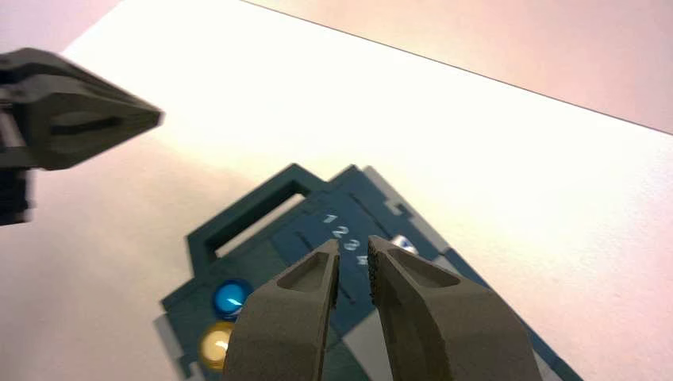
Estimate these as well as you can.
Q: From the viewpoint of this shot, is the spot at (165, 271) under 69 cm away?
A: yes
